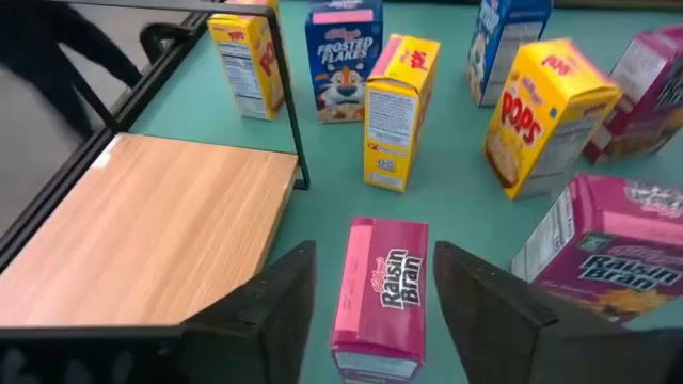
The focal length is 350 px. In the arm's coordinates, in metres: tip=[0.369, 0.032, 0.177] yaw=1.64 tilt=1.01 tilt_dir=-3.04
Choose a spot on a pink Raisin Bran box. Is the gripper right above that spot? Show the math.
Pink Raisin Bran box: at (382, 283)
Where the gripper would land: (375, 316)
Offset right in the picture ≈ 0.004 m
Offset up in the picture ≈ 0.016 m
Picture right, in the arm's axes = (cos(yaw), sin(yaw)) = (cos(1.64), sin(1.64)) = (-0.069, 0.998)
Picture up, in the arm's axes = (-sin(yaw), cos(yaw)) = (-0.998, -0.069)
Move = offset right × picture right + offset up × picture up = 0.004 × (-0.069, 0.998) + 0.016 × (-0.998, -0.069) = (-0.016, 0.003) m
New position = tip + move = (0.369, 0.032) + (-0.016, 0.003) = (0.353, 0.035) m
Length of the move = √((-0.016)² + 0.003²) = 0.016 m
Lined up (within 0.02 m)? 0.016 < 0.02, so yes
